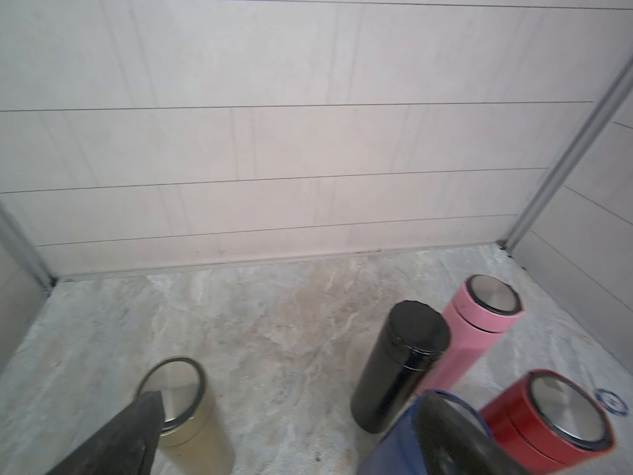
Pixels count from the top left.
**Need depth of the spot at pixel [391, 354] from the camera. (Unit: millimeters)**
Around 288 millimeters.

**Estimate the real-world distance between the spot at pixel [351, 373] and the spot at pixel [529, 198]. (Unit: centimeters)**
That's roughly 61.9 centimeters.

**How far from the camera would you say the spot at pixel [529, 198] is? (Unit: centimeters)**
72.6 centimeters or so.

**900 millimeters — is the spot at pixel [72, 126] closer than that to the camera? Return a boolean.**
true

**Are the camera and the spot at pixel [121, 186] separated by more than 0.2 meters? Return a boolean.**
true

